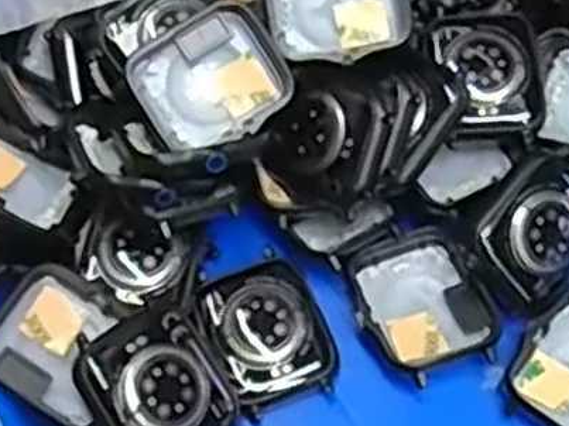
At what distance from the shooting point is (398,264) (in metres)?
0.320

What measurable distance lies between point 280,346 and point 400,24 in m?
0.103

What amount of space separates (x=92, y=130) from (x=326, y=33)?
7.7 cm

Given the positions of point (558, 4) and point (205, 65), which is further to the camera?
point (558, 4)

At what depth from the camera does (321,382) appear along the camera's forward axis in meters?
0.305

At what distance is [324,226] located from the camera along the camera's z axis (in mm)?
322

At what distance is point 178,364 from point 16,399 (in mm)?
47

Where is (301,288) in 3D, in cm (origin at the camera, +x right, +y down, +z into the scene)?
(0.5, 2.4, 32.0)

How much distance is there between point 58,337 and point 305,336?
72mm

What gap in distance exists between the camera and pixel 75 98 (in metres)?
0.310

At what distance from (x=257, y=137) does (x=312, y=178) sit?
0.021 m

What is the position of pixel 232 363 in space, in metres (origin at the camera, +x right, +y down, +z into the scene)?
(-0.015, 0.044, 0.298)

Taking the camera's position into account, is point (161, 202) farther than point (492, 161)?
No

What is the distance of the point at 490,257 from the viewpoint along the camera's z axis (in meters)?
0.303

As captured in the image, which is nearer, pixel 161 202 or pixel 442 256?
pixel 161 202

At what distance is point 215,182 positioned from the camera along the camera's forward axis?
0.297m

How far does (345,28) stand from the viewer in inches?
12.23

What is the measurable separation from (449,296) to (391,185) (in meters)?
0.040

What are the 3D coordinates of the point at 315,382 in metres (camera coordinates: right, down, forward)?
(0.009, 0.051, 0.304)

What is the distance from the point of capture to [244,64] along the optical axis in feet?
0.994

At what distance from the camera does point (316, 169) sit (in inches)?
11.82
